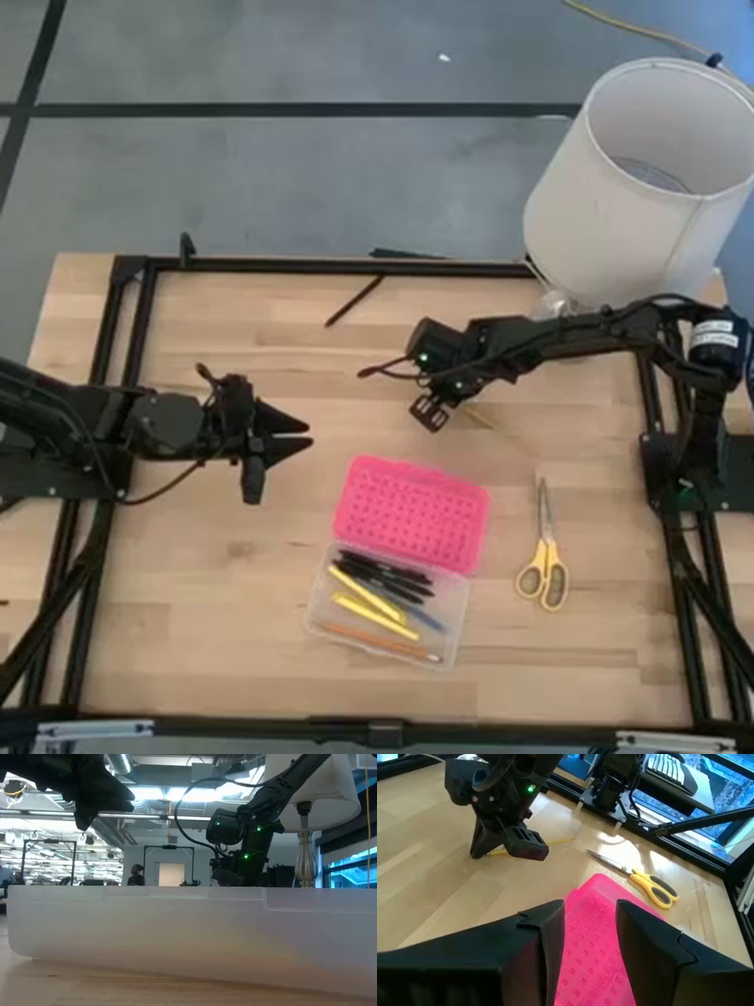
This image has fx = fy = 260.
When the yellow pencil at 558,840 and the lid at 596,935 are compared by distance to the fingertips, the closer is the lid.
